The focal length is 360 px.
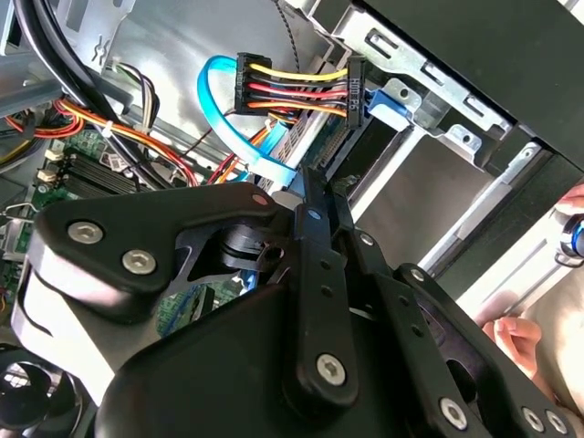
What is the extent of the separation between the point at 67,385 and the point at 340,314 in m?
0.362

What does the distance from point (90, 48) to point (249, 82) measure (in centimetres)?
14.3

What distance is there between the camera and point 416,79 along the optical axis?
13.5 centimetres

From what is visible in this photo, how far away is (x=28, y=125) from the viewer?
0.245 metres

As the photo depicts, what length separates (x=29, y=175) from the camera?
31.5cm

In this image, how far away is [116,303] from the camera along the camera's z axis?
67 mm

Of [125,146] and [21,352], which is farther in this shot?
[21,352]

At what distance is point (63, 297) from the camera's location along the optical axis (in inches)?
2.66

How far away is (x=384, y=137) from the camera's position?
16.2 centimetres

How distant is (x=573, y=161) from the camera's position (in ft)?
0.482

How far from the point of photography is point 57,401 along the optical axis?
0.315 metres

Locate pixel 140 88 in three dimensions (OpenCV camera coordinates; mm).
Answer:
(-120, -102, 286)

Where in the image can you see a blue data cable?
(211, 109)

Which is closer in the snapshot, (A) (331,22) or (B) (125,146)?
(A) (331,22)

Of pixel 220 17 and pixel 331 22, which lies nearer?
pixel 331 22

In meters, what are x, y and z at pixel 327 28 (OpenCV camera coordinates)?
(0.013, -0.066, 0.126)

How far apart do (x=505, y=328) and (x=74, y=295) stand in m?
0.448

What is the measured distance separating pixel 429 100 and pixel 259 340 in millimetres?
126
